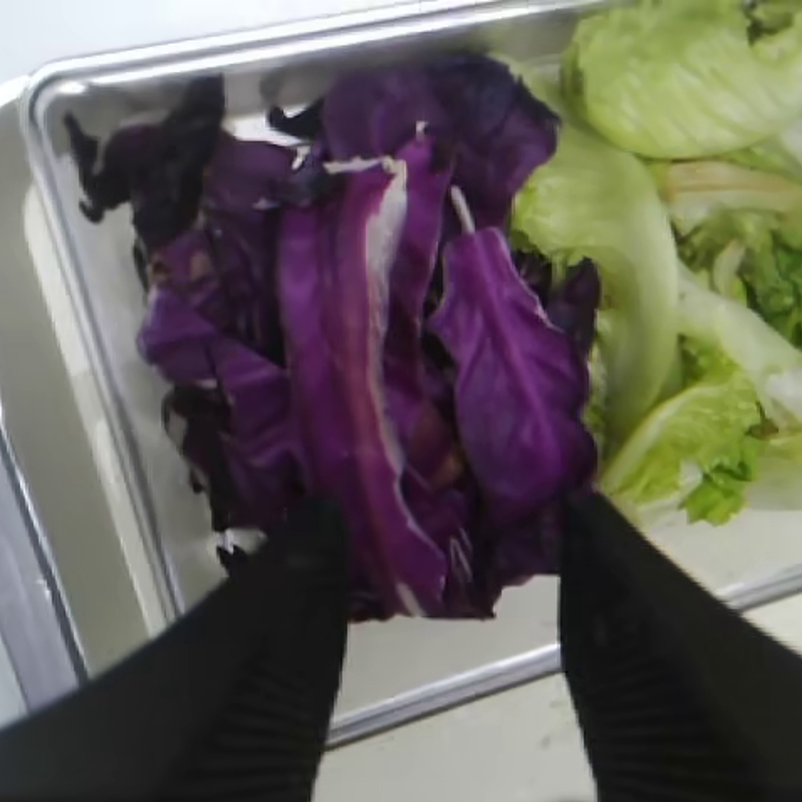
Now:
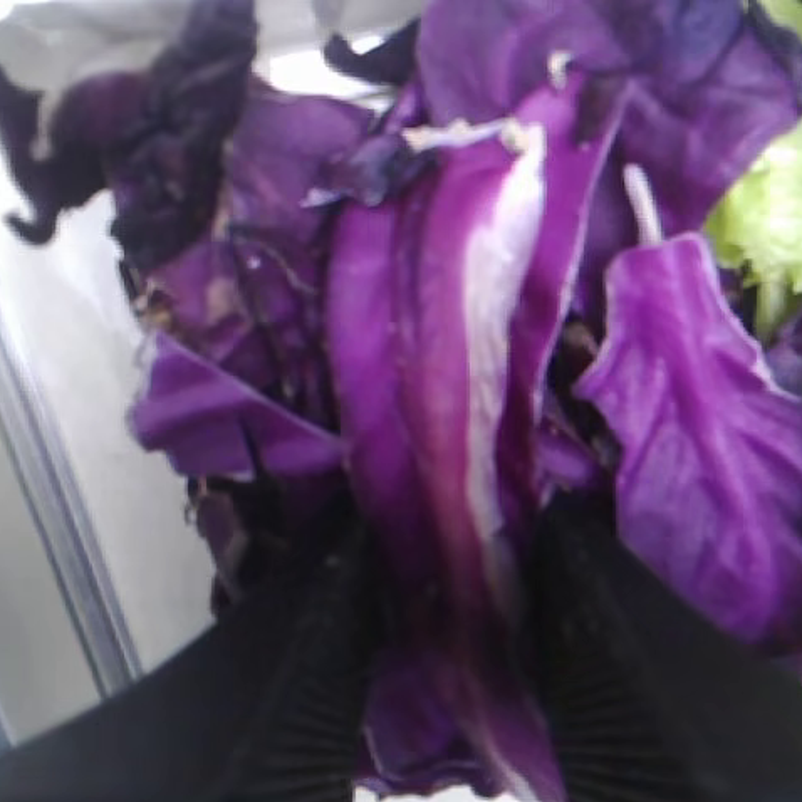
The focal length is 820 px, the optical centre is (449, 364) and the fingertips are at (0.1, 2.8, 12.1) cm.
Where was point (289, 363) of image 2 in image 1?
[241, 305]
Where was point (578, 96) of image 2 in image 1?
[432, 145]
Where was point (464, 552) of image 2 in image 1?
[366, 420]
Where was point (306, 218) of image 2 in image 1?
[254, 214]
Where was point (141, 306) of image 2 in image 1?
[148, 270]
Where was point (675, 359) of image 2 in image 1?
[487, 307]
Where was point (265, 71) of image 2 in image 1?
[230, 128]
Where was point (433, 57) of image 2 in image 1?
[332, 120]
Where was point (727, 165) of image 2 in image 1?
[510, 183]
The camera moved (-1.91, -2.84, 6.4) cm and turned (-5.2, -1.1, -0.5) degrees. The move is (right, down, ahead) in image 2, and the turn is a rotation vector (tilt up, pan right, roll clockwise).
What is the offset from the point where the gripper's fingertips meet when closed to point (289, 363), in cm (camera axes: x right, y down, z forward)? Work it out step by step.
Same point in image 1: (241, 305)
Lens distortion: small
With the camera's turn undone = (241, 305) rotated by (5.2, 1.1, 0.5) degrees = (256, 228)
Parallax in y = 228 − 363 = -135 px
Pixels from centre = 228 − 364 = -136 px
Depth = (focal length × move down − pixels from centre × move ahead) ÷ parallax = (820 × (-2.84) − (-136) × 6.4) ÷ (-135) = (-2328.8 − (-870.4)) ÷ (-135) = -1458.4 ÷ (-135) = 10.8 cm
Right of the camera = (x − centre x) × depth ÷ focal length = (289 − 449) × 10.8 ÷ 820 = -2.1 cm
Down from the camera = (y − centre y) × depth ÷ focal length = (363 − 364) × 10.8 ÷ 820 = 0.0 cm
From the fingertips = (right, down, depth) − fingertips = (-2.1, 0.0, 10.8) − (0.1, 2.8, 12.1) = (-2.2, -2.8, -1.3) cm
Is that point where the fingertips would close? no
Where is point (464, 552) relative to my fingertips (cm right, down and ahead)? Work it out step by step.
Same point in image 1: (366, 420)
Lens distortion: small
With the camera's turn undone = (366, 420) rotated by (5.2, 1.1, 0.5) degrees = (382, 345)
Parallax in y = 345 − 552 = -207 px
Pixels from centre = 345 − 364 = -19 px
Depth = (focal length × move down − pixels from centre × move ahead) ÷ parallax = (820 × (-2.84) − (-19) × 6.4) ÷ (-207) = (-2328.8 − (-121.6)) ÷ (-207) = -2207.2 ÷ (-207) = 10.7 cm
Right of the camera = (x − centre x) × depth ÷ focal length = (464 − 449) × 10.7 ÷ 820 = 0.2 cm
Down from the camera = (y − centre y) × depth ÷ focal length = (552 − 364) × 10.7 ÷ 820 = 2.5 cm
From the fingertips = (right, down, depth) − fingertips = (0.2, 2.5, 10.7) − (0.1, 2.8, 12.1) = (0.1, -0.3, -1.4) cm
Is that point where the fingertips would close? yes
